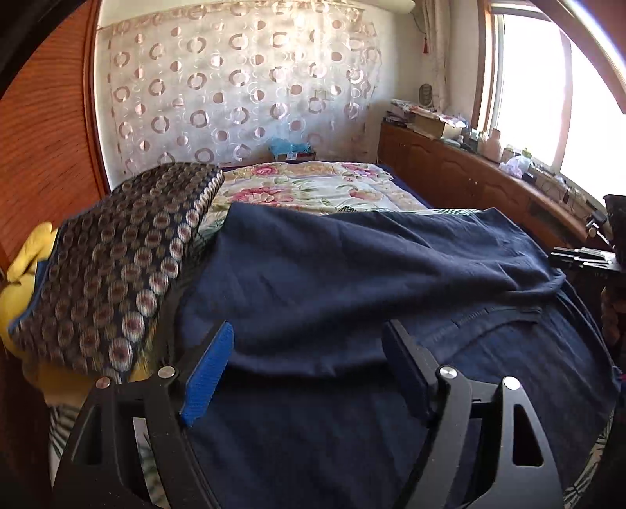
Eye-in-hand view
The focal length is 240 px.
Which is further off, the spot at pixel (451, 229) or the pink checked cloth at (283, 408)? Not in view.
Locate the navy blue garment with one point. (352, 282)
